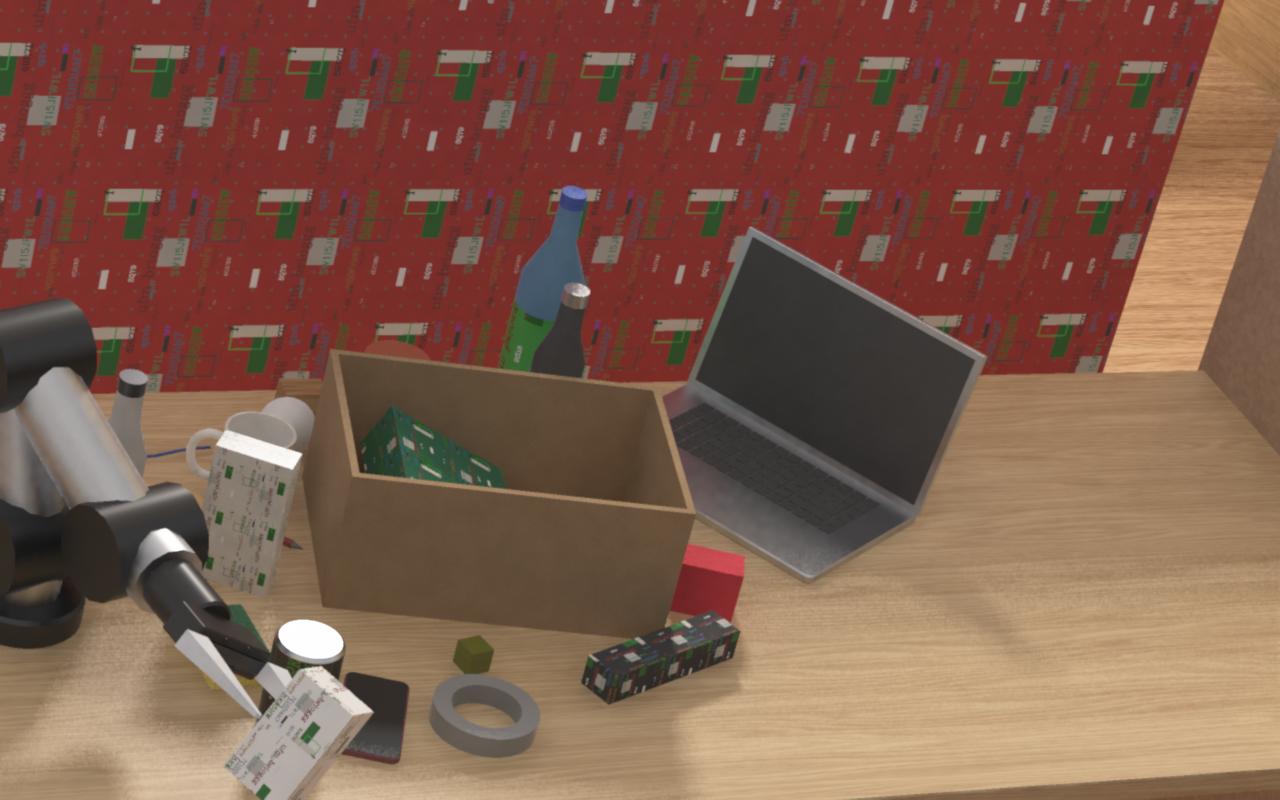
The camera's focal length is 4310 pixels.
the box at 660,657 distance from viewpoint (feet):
15.3
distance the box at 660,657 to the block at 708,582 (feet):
0.5
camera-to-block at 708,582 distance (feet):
15.7
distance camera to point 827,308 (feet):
16.8
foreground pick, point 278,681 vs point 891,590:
point 278,681
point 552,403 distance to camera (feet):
15.9
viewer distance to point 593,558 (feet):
15.3
